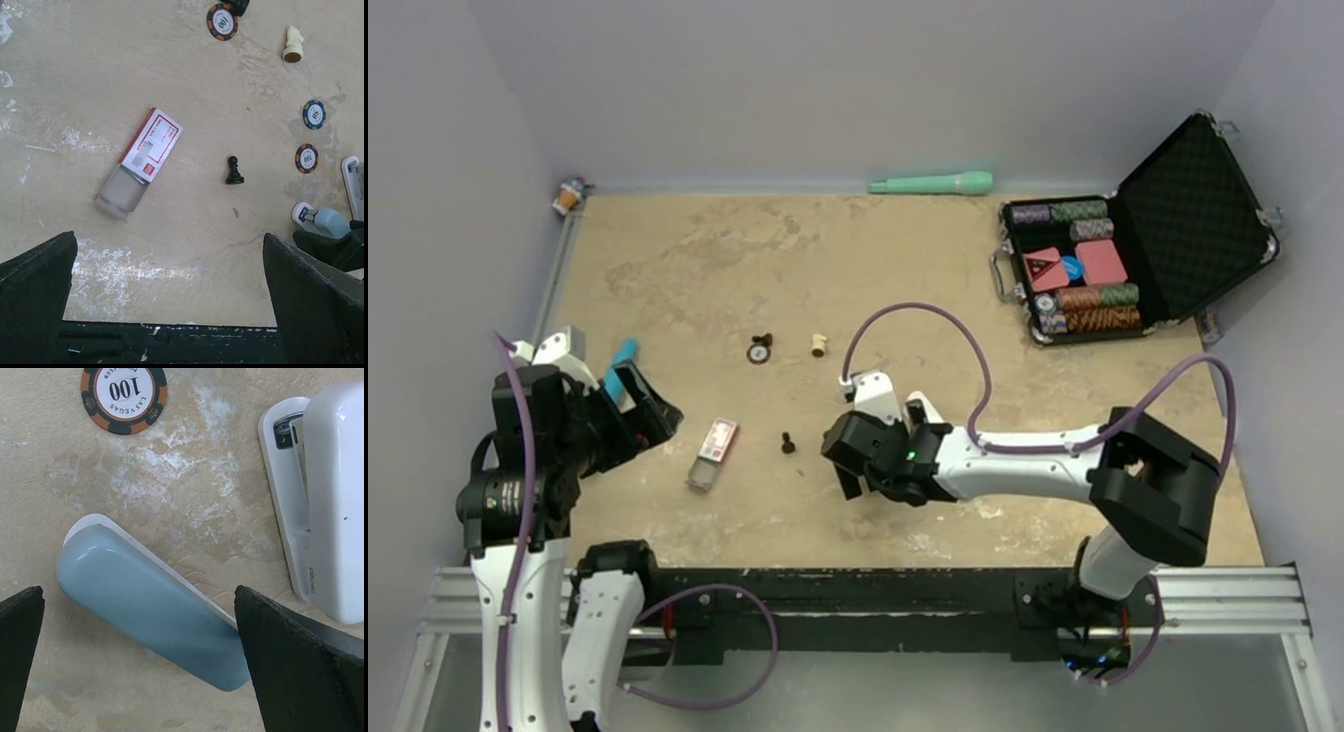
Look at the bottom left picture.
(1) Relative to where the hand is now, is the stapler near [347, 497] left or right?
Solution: right
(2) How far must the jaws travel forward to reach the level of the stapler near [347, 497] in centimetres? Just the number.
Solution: 1.7
